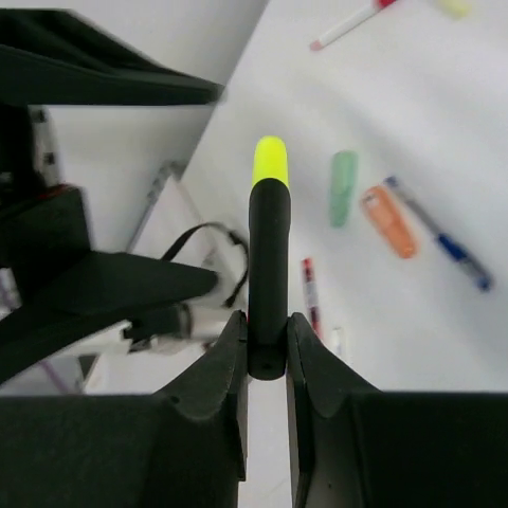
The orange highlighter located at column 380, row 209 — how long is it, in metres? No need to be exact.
0.08 metres.
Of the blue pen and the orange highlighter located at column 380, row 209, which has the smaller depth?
The blue pen.
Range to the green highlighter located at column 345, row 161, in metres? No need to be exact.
0.47 metres.
